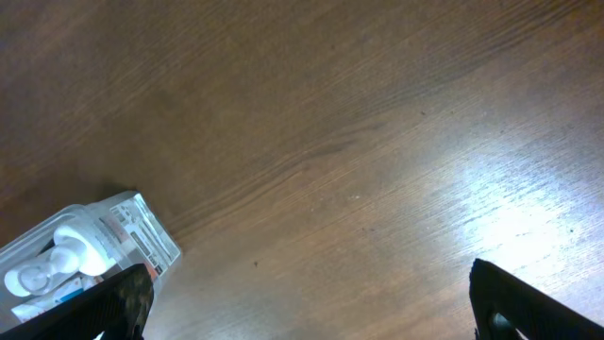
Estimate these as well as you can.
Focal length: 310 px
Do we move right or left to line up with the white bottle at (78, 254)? left
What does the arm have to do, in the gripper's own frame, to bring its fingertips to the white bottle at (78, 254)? left: 20.8 centimeters; down: 12.0 centimeters; forward: 15.2 centimeters
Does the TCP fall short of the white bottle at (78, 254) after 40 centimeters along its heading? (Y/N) N
